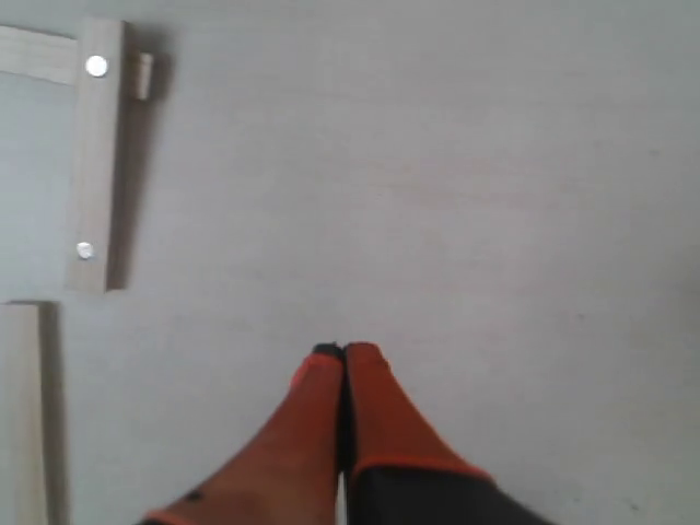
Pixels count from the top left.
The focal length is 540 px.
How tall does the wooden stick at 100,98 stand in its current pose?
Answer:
Its top is 0.6 inches up.
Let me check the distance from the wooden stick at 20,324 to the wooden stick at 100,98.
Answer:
Close to 4.1 inches.
